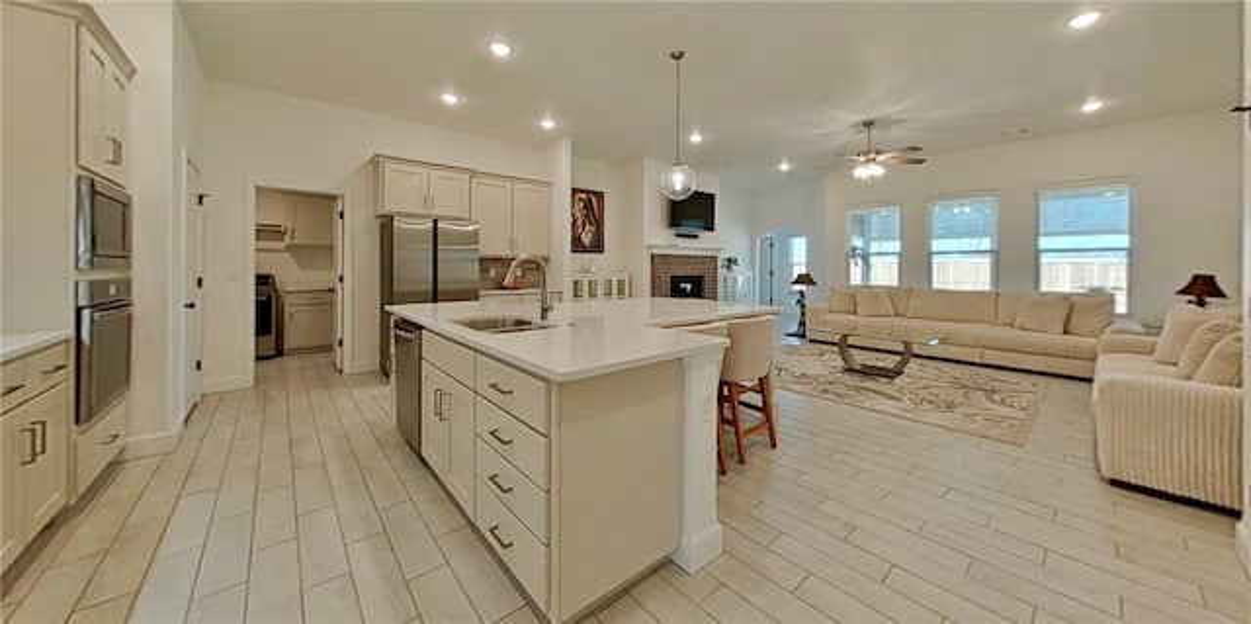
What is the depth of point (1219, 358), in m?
2.32
